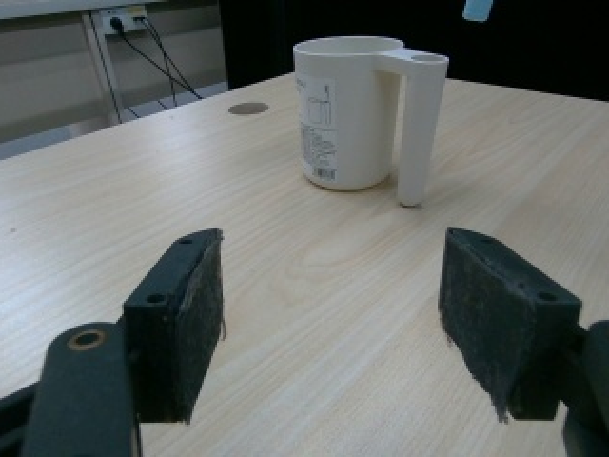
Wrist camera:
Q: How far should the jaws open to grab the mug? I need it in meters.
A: 0.092
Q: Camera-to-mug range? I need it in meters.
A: 0.270
